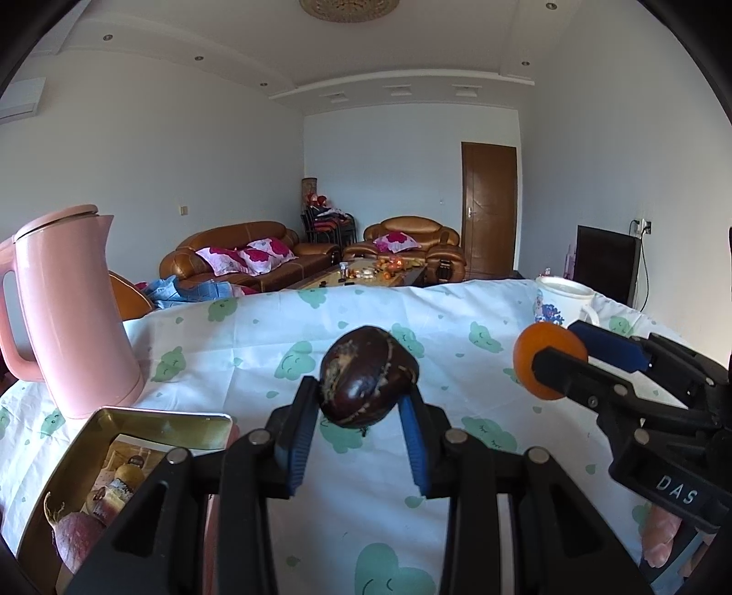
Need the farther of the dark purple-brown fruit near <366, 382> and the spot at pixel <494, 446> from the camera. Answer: spot at pixel <494, 446>
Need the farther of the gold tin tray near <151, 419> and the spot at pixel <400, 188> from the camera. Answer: spot at pixel <400, 188>
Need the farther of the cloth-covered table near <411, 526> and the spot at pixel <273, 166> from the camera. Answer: spot at pixel <273, 166>
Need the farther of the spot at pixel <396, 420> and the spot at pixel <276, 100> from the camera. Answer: spot at pixel <276, 100>
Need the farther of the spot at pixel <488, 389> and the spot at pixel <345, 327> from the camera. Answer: spot at pixel <345, 327>
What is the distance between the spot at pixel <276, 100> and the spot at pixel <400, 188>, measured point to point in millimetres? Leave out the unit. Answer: 2411
